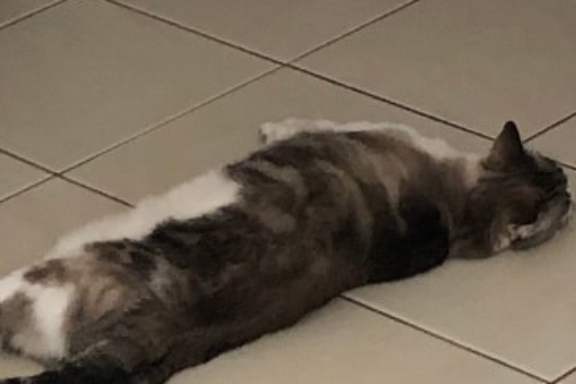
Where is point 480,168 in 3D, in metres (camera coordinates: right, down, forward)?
(0.22, -0.03, 2.30)

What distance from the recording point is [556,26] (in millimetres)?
2782

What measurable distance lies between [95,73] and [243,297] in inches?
28.8

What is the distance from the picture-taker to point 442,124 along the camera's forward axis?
2.57m

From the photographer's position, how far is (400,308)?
2.23 meters

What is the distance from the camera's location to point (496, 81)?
2.66 m

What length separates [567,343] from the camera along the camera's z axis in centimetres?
215

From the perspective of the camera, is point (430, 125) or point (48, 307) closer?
point (48, 307)

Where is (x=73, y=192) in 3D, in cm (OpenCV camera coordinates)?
(-27, 0, 248)

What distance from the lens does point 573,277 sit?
2.26 m

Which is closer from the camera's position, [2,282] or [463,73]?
[2,282]

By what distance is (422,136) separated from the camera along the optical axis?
2364mm

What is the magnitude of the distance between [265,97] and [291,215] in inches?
20.8

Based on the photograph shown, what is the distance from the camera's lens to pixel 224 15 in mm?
2872

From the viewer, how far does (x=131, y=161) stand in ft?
8.30

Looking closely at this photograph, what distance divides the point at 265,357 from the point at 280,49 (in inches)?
28.4

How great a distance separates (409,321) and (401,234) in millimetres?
98

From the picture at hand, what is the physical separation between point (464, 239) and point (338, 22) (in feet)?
2.10

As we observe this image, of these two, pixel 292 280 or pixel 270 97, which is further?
pixel 270 97

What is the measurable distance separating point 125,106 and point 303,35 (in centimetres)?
30

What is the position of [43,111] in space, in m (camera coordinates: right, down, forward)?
(-0.33, -0.11, 2.67)
